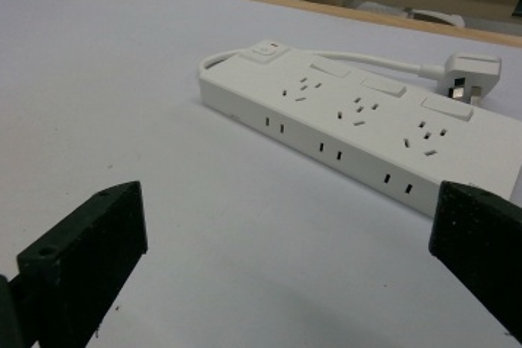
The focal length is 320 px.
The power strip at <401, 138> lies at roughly 0.186 m from the camera.
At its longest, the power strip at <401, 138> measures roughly 0.210 m.
